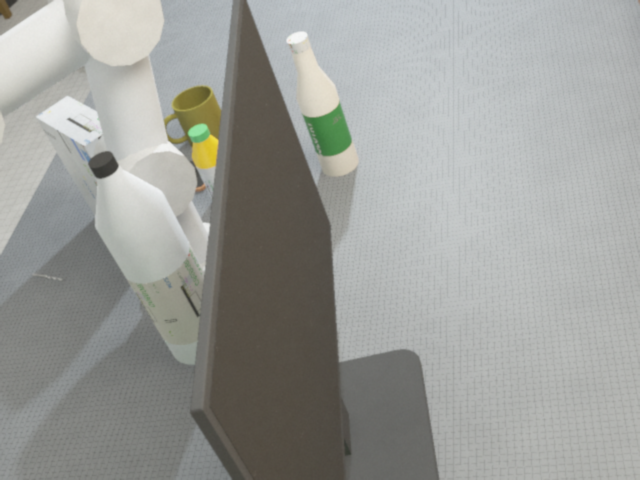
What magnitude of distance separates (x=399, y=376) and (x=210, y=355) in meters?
0.52

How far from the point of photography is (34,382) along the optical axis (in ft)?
3.95

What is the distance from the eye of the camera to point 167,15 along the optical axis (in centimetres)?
199.4

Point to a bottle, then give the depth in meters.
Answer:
(150, 253), 1.013 meters

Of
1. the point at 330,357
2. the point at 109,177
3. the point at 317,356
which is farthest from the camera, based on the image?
the point at 109,177

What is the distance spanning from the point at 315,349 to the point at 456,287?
0.32m

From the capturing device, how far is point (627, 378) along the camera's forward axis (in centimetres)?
93.5

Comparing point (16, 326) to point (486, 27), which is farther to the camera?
point (486, 27)

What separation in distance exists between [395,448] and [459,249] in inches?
12.56

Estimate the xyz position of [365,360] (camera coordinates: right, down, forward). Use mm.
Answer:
(55, 145, 1047)

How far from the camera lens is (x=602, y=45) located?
1407mm

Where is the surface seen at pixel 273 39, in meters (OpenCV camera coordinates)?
(-0.094, -0.406, 1.754)

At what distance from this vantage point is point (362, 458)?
94.5 centimetres

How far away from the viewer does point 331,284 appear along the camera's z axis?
40.44 inches

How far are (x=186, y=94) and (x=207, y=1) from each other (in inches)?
21.43

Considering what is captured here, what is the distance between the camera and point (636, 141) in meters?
1.21

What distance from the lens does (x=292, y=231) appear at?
34.30 inches

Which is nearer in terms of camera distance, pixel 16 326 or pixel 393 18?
pixel 16 326
